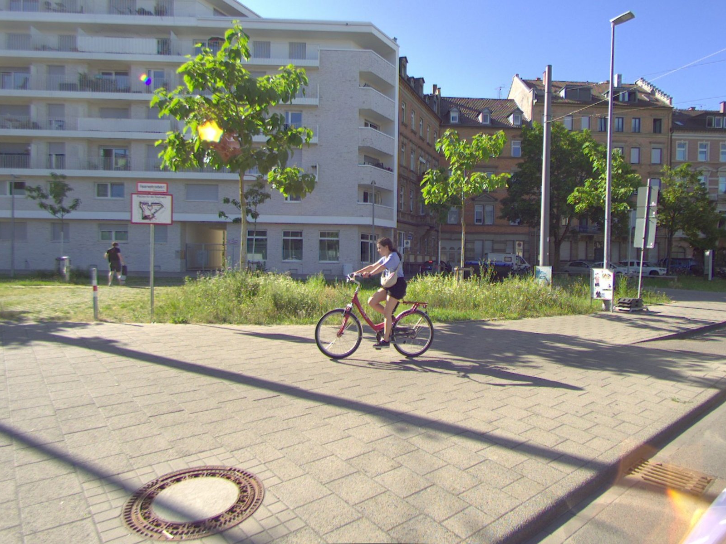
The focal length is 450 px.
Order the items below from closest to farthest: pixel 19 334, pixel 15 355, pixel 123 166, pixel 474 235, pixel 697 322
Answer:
pixel 15 355, pixel 19 334, pixel 697 322, pixel 123 166, pixel 474 235

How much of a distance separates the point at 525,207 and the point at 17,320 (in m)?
29.8

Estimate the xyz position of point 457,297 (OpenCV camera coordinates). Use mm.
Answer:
(2546, 655, 12051)

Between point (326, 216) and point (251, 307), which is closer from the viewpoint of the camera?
point (251, 307)

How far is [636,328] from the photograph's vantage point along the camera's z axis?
984cm

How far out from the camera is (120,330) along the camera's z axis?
7.53m

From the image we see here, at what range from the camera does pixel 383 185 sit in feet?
117

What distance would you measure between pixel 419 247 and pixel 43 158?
1237 inches

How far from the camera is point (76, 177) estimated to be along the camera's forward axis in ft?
112

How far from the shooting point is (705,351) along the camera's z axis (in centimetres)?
748

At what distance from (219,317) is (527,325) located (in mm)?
6327

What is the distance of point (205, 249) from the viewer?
132ft

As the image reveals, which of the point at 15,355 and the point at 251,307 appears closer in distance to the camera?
the point at 15,355

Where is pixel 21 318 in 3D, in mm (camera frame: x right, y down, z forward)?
(-6342, 832, 8593)

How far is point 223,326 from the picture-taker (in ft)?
27.0

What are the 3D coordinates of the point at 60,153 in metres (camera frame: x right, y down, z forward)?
(-22.55, -8.54, 34.28)

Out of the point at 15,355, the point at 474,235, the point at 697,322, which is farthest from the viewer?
the point at 474,235

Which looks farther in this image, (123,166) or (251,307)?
(123,166)

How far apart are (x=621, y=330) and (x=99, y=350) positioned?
9.54m

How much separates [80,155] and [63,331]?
32.1m

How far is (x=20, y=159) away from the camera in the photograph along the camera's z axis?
33.6m

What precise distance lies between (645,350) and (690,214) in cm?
3568

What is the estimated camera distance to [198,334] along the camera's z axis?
7306mm
